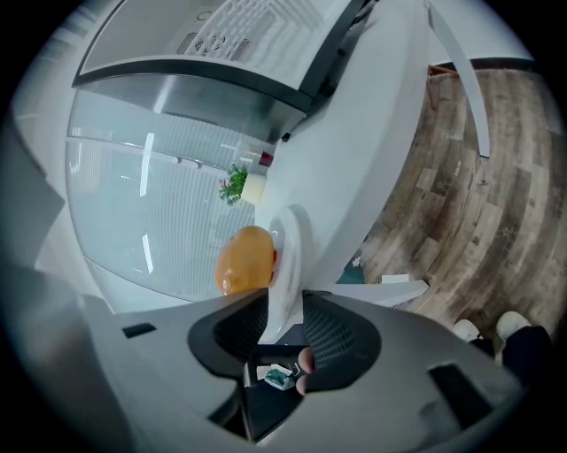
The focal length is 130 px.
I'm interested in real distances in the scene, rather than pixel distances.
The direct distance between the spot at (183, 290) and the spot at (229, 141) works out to 111.2 centimetres.
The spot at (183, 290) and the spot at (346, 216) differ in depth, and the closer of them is the spot at (346, 216).
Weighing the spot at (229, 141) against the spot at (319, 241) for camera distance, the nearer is the spot at (319, 241).
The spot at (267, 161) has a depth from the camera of 51.6 centimetres.
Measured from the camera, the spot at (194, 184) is 57.1 centimetres away.
